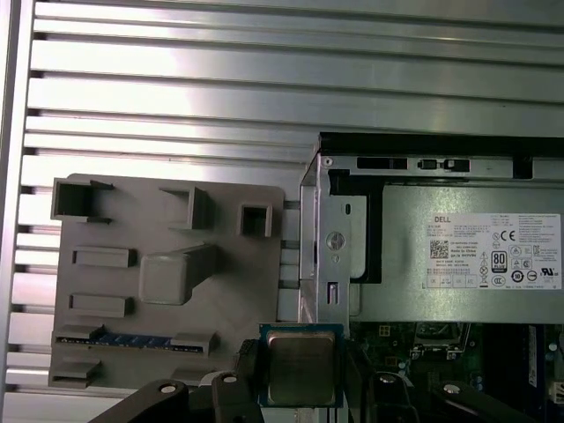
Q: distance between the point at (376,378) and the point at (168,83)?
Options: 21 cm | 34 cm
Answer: 34 cm
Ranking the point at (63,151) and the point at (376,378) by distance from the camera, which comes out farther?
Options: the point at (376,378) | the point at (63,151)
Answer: the point at (63,151)
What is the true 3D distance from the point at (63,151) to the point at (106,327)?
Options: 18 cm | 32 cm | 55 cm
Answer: 18 cm
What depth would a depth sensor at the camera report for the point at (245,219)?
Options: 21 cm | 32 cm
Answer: 32 cm
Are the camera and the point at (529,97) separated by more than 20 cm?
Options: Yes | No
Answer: Yes
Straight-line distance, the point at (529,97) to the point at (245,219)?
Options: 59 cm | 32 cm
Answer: 32 cm
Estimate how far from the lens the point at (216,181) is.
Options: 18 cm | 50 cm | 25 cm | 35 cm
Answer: 35 cm
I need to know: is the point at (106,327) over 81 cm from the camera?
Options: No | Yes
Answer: No
